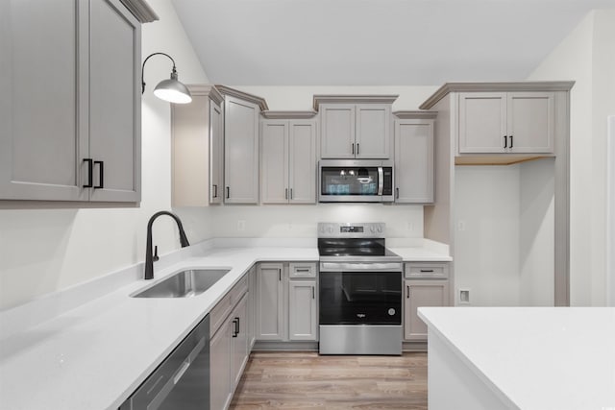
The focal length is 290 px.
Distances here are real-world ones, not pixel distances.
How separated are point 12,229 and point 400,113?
3.06 metres

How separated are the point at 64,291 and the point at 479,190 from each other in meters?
3.72

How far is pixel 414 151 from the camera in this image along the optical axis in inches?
123

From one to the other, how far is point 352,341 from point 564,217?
2277mm

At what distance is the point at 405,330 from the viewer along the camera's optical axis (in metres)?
2.79

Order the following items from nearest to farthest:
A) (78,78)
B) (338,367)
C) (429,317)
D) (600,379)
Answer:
(600,379)
(78,78)
(429,317)
(338,367)

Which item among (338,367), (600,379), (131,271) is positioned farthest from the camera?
(338,367)

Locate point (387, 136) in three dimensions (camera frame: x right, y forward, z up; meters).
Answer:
(0.84, 3.06, 0.71)

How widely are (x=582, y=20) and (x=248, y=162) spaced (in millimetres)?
3361

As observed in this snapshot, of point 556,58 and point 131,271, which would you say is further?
point 556,58

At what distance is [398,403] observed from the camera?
83.4 inches

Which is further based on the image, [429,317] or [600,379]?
[429,317]

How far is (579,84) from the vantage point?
2.64 m

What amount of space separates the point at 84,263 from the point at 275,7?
255 centimetres

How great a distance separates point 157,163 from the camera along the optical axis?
89.1 inches

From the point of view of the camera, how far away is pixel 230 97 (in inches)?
114

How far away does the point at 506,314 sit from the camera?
4.16 ft

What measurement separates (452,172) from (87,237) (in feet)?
9.41

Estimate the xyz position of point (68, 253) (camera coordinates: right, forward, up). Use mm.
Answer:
(-1143, 1406, -235)

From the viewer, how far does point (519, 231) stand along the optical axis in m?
3.33

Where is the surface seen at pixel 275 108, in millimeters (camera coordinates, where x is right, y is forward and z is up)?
(-381, 3475, 1148)

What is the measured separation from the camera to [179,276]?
7.27 ft

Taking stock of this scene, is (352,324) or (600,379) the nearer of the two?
(600,379)
